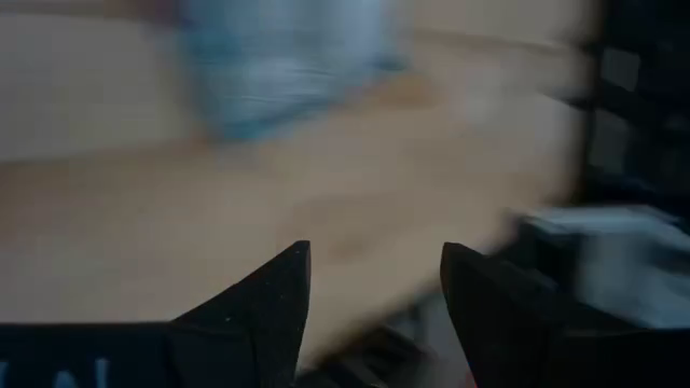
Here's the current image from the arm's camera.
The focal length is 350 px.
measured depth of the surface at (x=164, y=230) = 17 centimetres
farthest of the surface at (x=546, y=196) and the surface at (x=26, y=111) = the surface at (x=546, y=196)
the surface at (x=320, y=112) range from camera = 22 centimetres
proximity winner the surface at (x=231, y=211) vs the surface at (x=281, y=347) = the surface at (x=281, y=347)
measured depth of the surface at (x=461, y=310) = 9 centimetres
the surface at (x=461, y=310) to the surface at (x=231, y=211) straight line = 14 centimetres
